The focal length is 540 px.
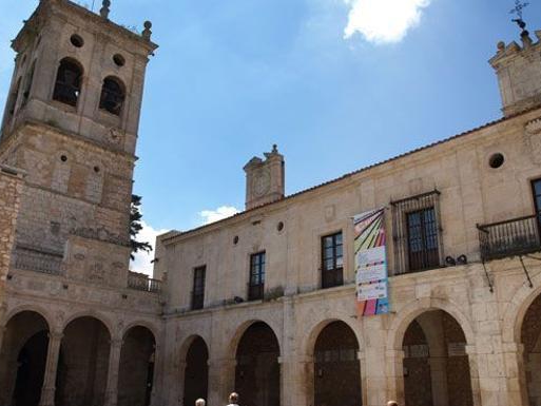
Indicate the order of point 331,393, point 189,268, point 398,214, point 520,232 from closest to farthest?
point 520,232 → point 398,214 → point 331,393 → point 189,268

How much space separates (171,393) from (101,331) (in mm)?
3796

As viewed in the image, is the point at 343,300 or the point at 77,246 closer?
the point at 343,300

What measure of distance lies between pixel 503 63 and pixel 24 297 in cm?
1688

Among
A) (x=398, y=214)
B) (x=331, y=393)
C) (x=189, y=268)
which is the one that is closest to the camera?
(x=398, y=214)

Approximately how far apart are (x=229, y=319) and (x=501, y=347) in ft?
31.8

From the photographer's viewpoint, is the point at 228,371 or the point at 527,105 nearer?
the point at 527,105

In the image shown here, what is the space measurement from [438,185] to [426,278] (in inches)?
101

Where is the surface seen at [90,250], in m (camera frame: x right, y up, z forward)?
(-6.71, -1.77, 19.92)

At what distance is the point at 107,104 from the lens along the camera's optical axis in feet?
84.4

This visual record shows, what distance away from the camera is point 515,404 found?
1147 cm

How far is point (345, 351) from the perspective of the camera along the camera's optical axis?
17966 millimetres

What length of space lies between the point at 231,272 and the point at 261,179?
4746 millimetres

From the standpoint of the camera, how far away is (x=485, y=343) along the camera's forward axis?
481 inches

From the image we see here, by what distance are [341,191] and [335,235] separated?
139cm

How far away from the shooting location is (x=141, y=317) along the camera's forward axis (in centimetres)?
2097

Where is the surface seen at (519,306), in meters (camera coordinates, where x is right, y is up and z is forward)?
(5.46, -2.27, 11.91)

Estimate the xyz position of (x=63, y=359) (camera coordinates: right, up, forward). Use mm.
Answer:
(-7937, -5995, 20542)

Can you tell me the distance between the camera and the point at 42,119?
22.7m

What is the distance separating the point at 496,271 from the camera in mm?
12487

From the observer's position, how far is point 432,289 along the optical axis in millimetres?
13483

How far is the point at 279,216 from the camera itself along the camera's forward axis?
18.6 m
